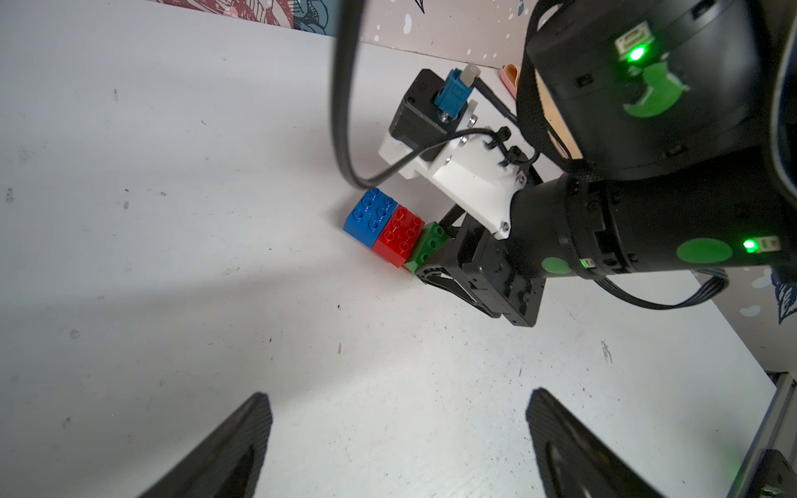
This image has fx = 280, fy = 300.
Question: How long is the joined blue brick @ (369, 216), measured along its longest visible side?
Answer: About 4.9 cm

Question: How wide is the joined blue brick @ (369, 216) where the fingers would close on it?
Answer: About 3.3 cm

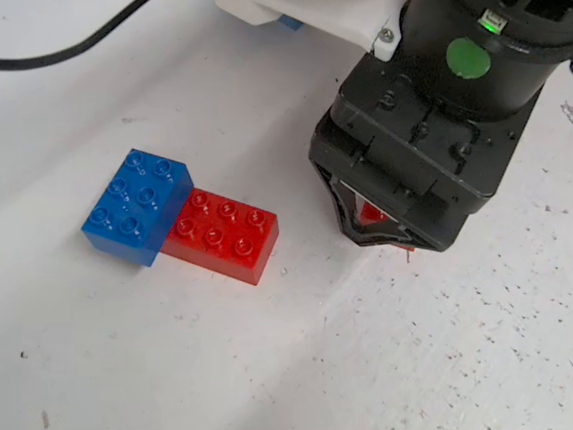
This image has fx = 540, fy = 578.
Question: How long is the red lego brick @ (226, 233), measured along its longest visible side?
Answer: About 5.1 cm

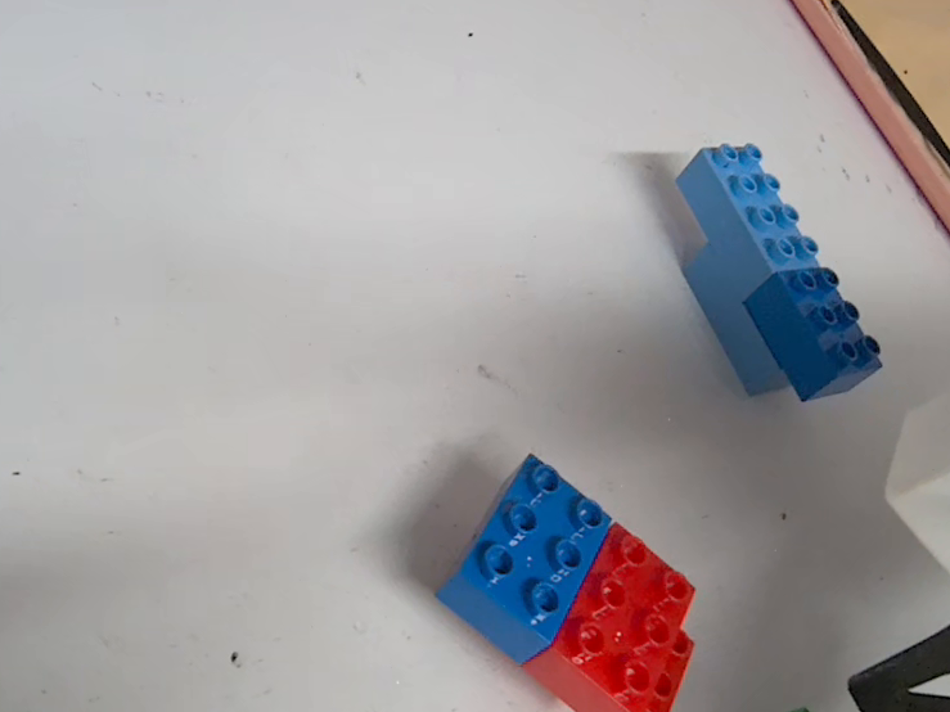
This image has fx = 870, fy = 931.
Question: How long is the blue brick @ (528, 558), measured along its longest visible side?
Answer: About 5.0 cm

